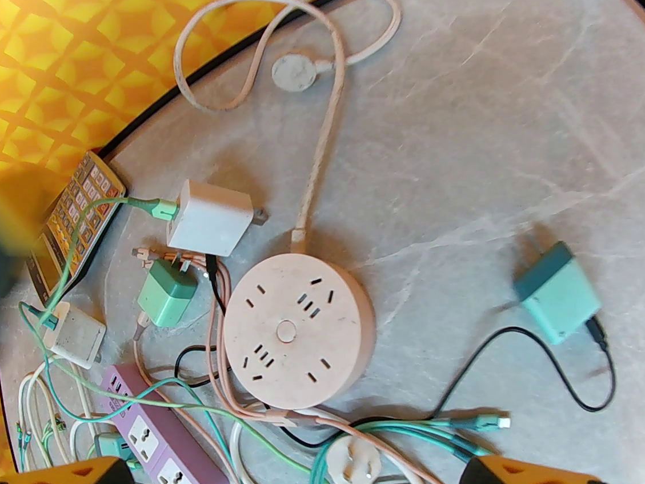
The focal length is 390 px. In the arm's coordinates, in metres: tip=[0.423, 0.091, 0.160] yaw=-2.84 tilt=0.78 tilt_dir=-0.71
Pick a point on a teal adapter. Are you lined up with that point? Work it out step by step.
Teal adapter: pixel (557, 292)
Where the gripper would land if it went straight down: (405, 395)
Error right in the picture ~ 0.095 m
Error up in the picture ~ 0.054 m
Picture right, in the arm's axes = (cos(yaw), sin(yaw)) = (cos(-2.84), sin(-2.84)) = (-0.955, -0.297)
Picture up, in the arm's axes = (-sin(yaw), cos(yaw)) = (0.297, -0.955)
Move = error right * picture right + error up * picture up = 0.095 * (-0.955, -0.297) + 0.054 * (0.297, -0.955) = (-0.075, -0.080) m
New position = tip + move = (0.423, 0.091) + (-0.075, -0.080) = (0.348, 0.011) m
Length of the move = sqrt((-0.075)**2 + (-0.080)**2) = 0.110 m
Lined up (within 0.02 m)? 0.110 >= 0.02, so no
